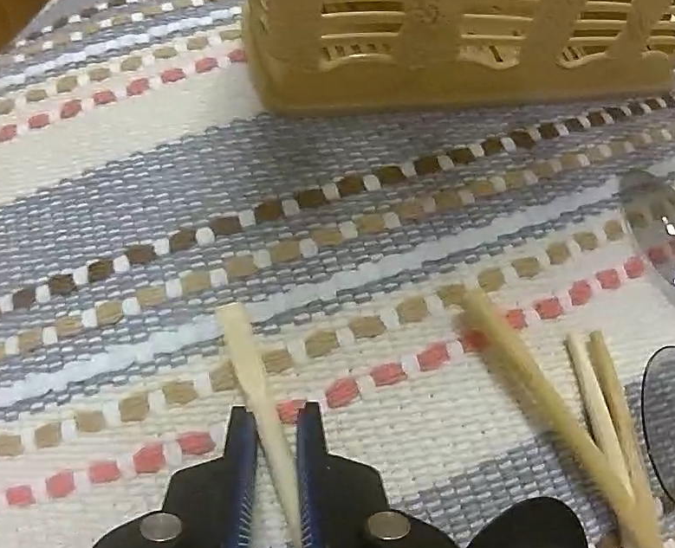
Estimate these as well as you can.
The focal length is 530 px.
<question>Please report the distance between the lens and the point at <641, 403>. (in centimeters) Number only.</question>
<answer>13.7</answer>
<question>Which is the closer of the two, the point at <364, 386> or the point at <210, 166>?</question>
<answer>point at <364, 386></answer>
<question>What's the range from the camera to the striped cloth @ <73, 207>, in centimeters? Number only.</question>
<answer>15.3</answer>
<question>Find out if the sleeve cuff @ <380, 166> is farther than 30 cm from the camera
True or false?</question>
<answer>no sleeve cuff in view</answer>
<question>What's farther from the viewpoint: the pale chopstick @ <252, 360> or the point at <120, 179>?</question>
<answer>point at <120, 179></answer>
